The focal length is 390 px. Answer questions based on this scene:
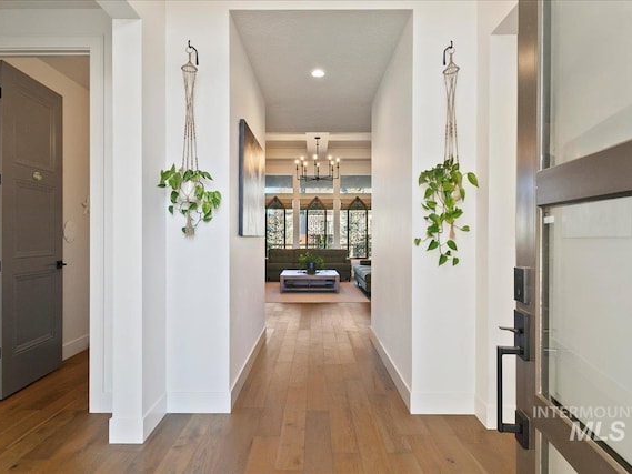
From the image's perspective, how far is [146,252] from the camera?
236 cm

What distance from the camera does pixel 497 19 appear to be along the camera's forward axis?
2403 millimetres

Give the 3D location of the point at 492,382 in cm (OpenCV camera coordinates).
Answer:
(111, 92, 247)

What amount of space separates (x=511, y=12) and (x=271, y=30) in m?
1.69

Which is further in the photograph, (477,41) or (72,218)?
(72,218)

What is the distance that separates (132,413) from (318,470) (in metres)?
1.13

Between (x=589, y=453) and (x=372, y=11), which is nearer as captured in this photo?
(x=589, y=453)

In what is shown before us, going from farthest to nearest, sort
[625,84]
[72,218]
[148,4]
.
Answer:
[72,218] → [148,4] → [625,84]

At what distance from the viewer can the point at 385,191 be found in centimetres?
380

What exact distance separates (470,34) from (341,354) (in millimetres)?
2999

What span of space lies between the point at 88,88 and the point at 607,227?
4789 mm

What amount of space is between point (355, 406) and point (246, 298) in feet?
4.23

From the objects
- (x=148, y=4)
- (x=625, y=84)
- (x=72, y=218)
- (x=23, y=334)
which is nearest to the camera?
(x=625, y=84)

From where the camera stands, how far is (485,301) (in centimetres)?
253

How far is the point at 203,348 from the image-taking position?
271 cm

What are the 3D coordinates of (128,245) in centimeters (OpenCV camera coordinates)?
(-110, 5, 230)

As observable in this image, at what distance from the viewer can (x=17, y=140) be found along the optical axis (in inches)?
122

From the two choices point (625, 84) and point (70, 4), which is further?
point (70, 4)

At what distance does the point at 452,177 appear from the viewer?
8.42ft

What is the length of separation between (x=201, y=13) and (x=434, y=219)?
215 cm

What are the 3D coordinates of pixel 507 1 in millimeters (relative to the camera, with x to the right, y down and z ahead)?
(1115, -1375, 2290)

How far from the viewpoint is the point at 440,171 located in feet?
8.47

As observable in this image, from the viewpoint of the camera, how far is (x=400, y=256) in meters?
3.12
